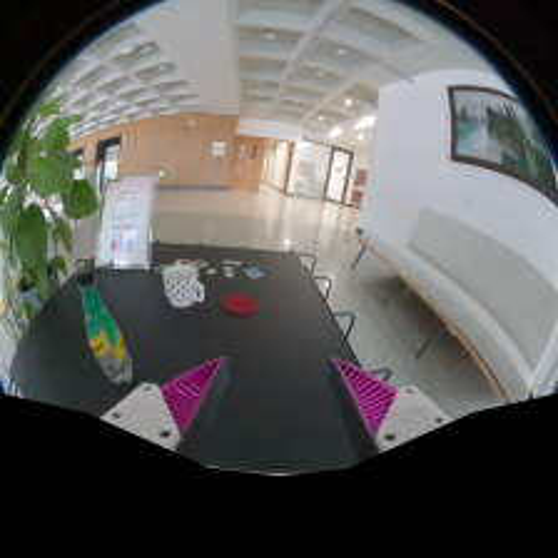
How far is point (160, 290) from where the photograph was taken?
0.559 meters

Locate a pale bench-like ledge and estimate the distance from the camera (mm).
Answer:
[444, 320], 893 mm

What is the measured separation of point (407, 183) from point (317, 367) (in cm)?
275.1

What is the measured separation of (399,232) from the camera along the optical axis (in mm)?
2428

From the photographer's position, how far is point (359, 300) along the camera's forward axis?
1.495 meters

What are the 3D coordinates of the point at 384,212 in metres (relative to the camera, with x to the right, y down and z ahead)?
(1.523, -0.945, 2.788)

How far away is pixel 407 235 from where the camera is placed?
2.282 m

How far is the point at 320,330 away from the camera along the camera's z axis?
53.3cm

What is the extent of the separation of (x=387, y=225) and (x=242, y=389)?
3.005 meters

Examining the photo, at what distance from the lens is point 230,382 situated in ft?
1.142

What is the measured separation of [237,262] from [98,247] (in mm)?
561

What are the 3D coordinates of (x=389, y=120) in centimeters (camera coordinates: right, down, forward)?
(173.5, -247.4, 237.4)

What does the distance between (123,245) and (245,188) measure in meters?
6.583

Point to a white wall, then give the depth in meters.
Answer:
(439, 188), 1.647 meters

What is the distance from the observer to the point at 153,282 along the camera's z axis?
0.585 metres

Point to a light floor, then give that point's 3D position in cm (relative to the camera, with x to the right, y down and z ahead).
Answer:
(374,300), at (71.4, 16.2, 151.7)

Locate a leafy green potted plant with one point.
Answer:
(36, 200)

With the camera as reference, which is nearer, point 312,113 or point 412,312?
point 412,312

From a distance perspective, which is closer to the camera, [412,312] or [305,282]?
[305,282]

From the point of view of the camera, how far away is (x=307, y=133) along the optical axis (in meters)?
6.107

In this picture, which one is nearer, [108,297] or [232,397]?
[232,397]

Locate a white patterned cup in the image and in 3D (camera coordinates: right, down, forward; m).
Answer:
[183, 287], at (-0.231, 0.022, 0.489)

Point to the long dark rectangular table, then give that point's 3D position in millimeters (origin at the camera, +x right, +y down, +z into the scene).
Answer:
[250,374], at (-54, 178, 374)
